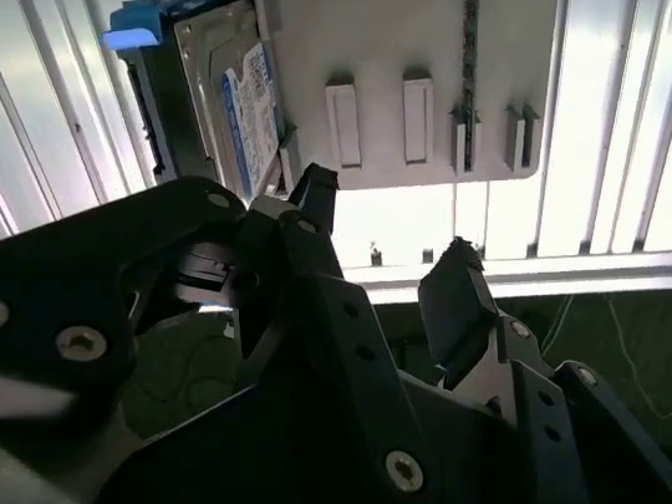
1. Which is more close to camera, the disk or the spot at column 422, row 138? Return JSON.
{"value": "disk"}
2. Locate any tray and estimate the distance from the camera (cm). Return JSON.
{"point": [383, 35], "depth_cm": 29.1}
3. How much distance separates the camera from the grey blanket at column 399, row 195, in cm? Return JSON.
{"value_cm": null}
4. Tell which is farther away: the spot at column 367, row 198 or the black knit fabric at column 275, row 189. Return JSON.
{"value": null}
